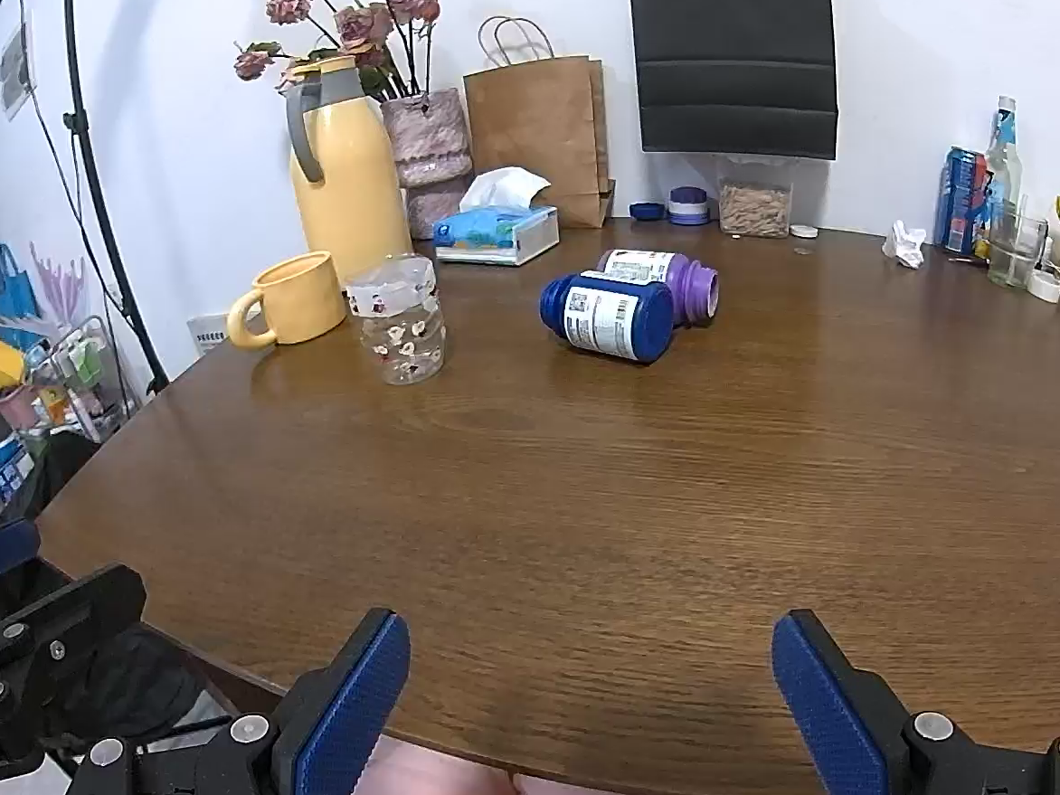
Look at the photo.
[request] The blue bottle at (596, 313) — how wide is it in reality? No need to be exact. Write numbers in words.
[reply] Fifty-six millimetres.
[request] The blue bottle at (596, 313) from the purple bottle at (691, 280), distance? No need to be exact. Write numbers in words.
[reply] Ninety-three millimetres.
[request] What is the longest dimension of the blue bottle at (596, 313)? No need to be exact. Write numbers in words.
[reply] One hundred six millimetres.
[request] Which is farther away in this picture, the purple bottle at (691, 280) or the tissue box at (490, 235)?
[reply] The tissue box.
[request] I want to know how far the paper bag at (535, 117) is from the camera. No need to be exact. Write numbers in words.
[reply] Six hundred eighty-five millimetres.
